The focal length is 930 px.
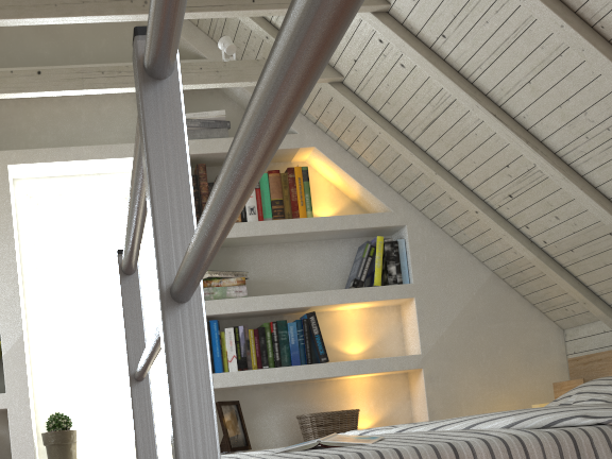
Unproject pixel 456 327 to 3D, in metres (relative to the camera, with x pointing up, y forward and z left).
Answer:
(-0.45, 4.28, -0.68)

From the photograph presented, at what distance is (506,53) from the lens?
122 inches

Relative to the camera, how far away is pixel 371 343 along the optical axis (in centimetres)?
439

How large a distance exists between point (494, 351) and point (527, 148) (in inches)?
49.6

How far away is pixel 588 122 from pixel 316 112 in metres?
1.43

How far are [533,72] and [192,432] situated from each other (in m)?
2.62

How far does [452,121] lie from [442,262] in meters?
0.92

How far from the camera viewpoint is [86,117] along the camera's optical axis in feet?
14.2

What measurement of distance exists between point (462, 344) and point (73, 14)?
7.33 ft

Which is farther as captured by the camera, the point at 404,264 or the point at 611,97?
the point at 404,264

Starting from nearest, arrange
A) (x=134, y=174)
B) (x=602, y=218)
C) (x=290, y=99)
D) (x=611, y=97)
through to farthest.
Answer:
(x=290, y=99) → (x=134, y=174) → (x=611, y=97) → (x=602, y=218)

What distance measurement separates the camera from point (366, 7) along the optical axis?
3271mm

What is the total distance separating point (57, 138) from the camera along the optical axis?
4293mm

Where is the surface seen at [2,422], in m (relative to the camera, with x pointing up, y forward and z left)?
(-0.83, 3.95, 1.33)

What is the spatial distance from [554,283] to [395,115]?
100 centimetres

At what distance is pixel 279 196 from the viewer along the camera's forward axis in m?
4.28

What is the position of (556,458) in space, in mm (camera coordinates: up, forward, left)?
(-553, 2261, -609)

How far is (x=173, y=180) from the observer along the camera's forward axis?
695 mm

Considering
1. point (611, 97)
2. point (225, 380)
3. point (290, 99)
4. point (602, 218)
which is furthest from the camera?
point (225, 380)

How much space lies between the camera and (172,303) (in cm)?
67

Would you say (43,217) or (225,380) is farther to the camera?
(43,217)

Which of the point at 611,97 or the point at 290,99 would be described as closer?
the point at 290,99

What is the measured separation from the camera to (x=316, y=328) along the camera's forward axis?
164 inches
